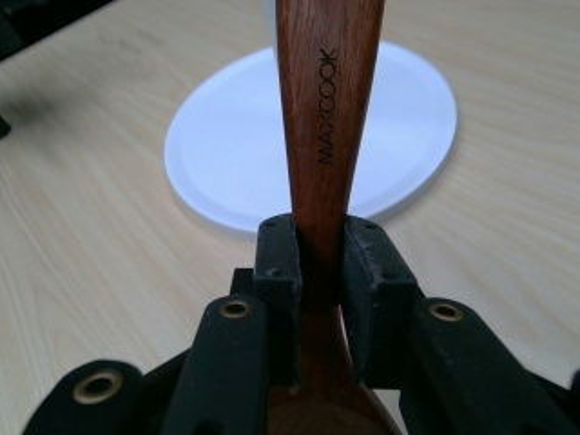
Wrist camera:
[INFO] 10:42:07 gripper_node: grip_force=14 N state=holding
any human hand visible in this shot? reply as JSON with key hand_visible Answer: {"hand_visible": false}
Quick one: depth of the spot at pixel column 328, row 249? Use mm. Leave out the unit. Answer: 91
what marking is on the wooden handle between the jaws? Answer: The handle has the word MAXCOOK on it in dark capital letters.
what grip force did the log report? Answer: 14 N
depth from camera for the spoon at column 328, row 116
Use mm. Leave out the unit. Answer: 81
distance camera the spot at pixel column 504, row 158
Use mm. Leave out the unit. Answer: 248
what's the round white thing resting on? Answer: The round white thing is on a light wood-grain tabletop.
